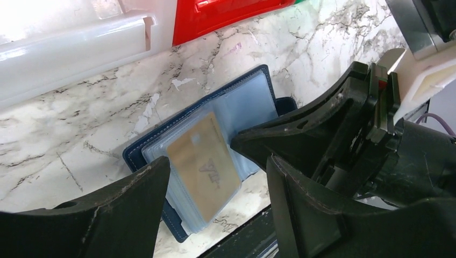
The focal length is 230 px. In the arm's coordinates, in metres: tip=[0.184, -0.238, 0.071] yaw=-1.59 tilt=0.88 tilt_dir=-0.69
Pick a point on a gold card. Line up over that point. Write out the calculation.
Gold card: at (198, 154)
Spot straight below the gripper: (187, 146)
Error right in the image ≈ 0.010 m
Error up in the image ≈ -0.010 m
Image right, in the arm's axes = (cos(yaw), sin(yaw)) = (cos(-1.59), sin(-1.59)) = (-0.019, -1.000)
Image up, in the arm's axes = (-sin(yaw), cos(yaw)) = (1.000, -0.019)
Move = error right * image right + error up * image up = 0.010 * (-0.019, -1.000) + (-0.010) * (1.000, -0.019) = (-0.010, -0.010) m
Target = tip + move = (0.184, -0.238) + (-0.010, -0.010) = (0.174, -0.248) m
Distance to move = sqrt((-0.010)^2 + (-0.010)^2) = 0.014 m
Already lined up (within 0.02 m)? 0.014 < 0.02, so yes
